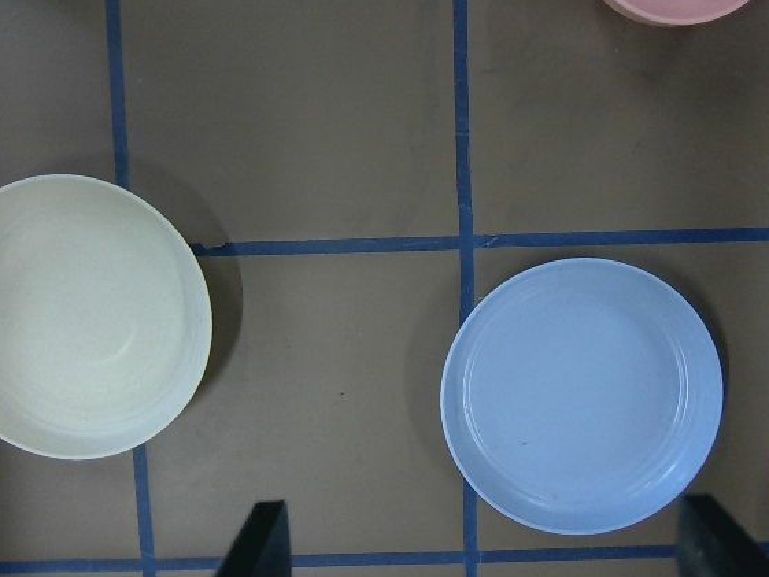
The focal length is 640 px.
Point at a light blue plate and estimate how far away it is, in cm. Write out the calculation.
Location: (583, 378)
Endpoints: (442, 396), (721, 396)
Size in pixels = 721 - 442 = 279 px
True size ~ 19.9 cm
Distance from the camera = focal length * true size / size in pixels = 640 * 19.9 / 279 = 45.6 cm
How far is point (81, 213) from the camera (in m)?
0.45
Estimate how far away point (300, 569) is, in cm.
48.9
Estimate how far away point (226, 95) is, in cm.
45.5
